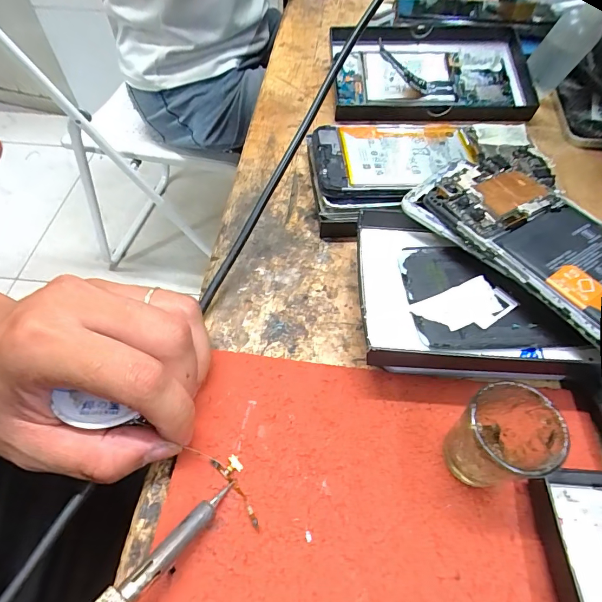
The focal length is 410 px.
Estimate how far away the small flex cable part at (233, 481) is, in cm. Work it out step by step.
Edges: (211, 460), (258, 529)
True span: about 3.8 cm
Span in pixels = sqrt((258 - 211)^2 + (529 - 460)^2) = 83 px
Distance from the camera = focal length * true span / span in pixels = 410 * 3.8 / 83 = 18.8 cm
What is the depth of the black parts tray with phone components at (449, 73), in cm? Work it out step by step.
Edges: (333, 90), (535, 90)
True span: about 17.8 cm
Span in pixels = 535 - 333 = 202 px
Distance from the camera = focal length * true span / span in pixels = 410 * 17.8 / 202 = 36.1 cm
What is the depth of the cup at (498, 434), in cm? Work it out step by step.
Edges: (443, 440), (570, 439)
True span: about 5.4 cm
Span in pixels = sqrt((570 - 443)^2 + (440 - 439)^2) = 127 px
Distance from the camera = focal length * true span / span in pixels = 410 * 5.4 / 127 = 17.4 cm
